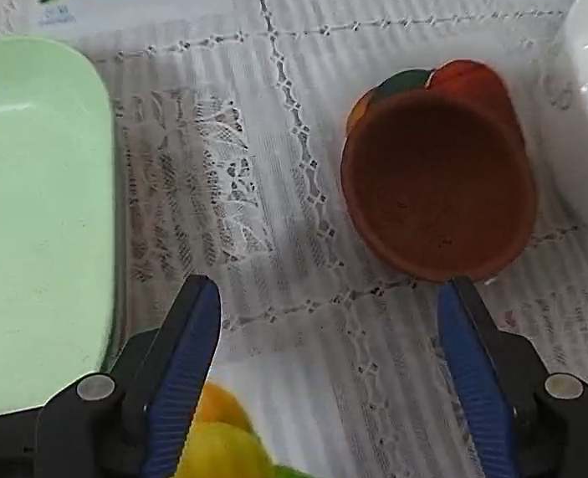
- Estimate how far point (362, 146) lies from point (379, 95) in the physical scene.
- 1.9 inches
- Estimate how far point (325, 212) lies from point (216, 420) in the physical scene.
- 3.3 inches
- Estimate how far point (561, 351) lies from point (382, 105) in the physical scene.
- 4.6 inches
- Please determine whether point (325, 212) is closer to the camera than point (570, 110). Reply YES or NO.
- NO
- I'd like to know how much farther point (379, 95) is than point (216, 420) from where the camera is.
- 1.7 inches
